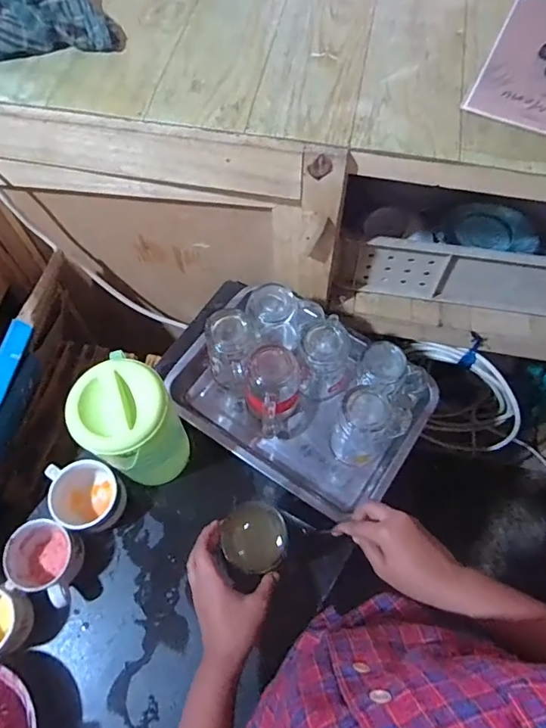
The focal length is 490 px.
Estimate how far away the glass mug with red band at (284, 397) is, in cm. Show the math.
Edge pixels: (259, 347), (295, 436)
Actual size: about 13.5 cm
Size in the image = sqrt((295 - 259)^2 + (436 - 347)^2) = 96 px
Distance = focal length * actual size / size in the image = 490 * 13.5 / 96 = 68.9 cm
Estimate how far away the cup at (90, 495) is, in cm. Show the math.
Edge pixels: (46, 496), (127, 496)
Actual size: about 10.7 cm
Size in the image = 127 - 46 = 81 px
Distance = focal length * actual size / size in the image = 490 * 10.7 / 81 = 64.7 cm
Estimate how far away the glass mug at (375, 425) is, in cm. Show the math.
Edge pixels: (385, 395), (342, 463)
Actual size: about 10.8 cm
Size in the image = sqrt((385 - 342)^2 + (463 - 395)^2) = 80 px
Distance = focal length * actual size / size in the image = 490 * 10.8 / 80 = 66.2 cm
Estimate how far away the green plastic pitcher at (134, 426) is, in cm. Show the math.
Edge pixels: (75, 381), (190, 457)
Actual size: about 17.0 cm
Size in the image = sqrt((190 - 75)^2 + (457 - 381)^2) = 138 px
Distance = focal length * actual size / size in the image = 490 * 17.0 / 138 = 60.4 cm
